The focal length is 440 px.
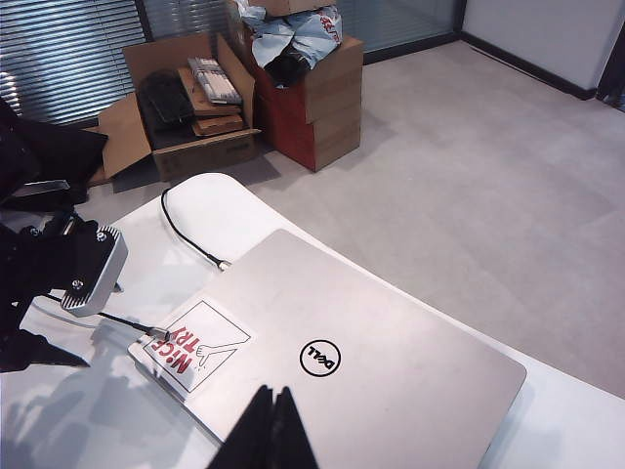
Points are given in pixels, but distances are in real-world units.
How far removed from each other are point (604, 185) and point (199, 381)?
72.01 inches

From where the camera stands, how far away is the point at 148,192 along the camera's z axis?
178.9 cm

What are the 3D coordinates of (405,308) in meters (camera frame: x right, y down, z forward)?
(0.094, 0.081, 0.476)

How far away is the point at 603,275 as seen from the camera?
4.635 feet

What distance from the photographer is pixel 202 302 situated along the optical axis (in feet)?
1.61

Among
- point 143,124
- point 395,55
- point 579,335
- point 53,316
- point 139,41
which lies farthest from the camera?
point 395,55

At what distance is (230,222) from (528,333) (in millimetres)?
1015

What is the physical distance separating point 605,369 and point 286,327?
1100 mm

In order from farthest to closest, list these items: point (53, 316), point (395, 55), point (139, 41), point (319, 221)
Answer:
1. point (395, 55)
2. point (139, 41)
3. point (319, 221)
4. point (53, 316)

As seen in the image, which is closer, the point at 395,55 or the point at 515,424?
the point at 515,424

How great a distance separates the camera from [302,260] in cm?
53.0

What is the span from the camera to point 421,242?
154.5 centimetres

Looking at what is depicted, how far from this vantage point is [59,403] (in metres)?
0.43

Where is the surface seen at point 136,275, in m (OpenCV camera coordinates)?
(-0.225, 0.052, 0.551)

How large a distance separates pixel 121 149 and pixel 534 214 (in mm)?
1632

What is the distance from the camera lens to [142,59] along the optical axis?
2.04 metres

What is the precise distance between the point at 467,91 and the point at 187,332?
226.2 centimetres

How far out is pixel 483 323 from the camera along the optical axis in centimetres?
129.5

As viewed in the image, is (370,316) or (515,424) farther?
(370,316)

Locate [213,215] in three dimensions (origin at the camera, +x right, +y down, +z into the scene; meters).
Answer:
(-0.148, -0.025, 0.627)

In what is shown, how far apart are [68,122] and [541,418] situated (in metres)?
2.24

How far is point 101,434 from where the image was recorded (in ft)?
1.34

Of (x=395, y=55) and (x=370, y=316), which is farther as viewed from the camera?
(x=395, y=55)
